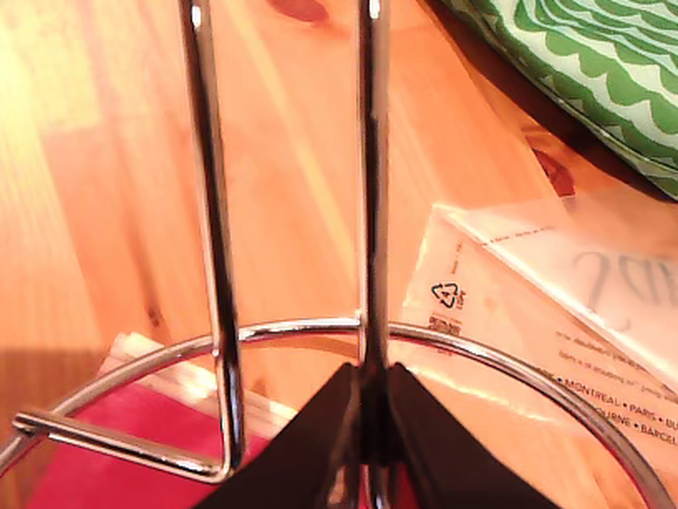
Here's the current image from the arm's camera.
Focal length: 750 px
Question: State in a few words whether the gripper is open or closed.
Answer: Closed, around a metal wire.

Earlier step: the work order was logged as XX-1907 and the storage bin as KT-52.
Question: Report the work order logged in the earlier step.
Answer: The work order was logged as XX-1907.

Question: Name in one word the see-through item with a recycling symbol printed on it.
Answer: Bag

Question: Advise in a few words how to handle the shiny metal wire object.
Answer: Grip a wire firmly, lift steadily.

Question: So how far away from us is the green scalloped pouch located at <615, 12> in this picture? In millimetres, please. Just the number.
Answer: 318

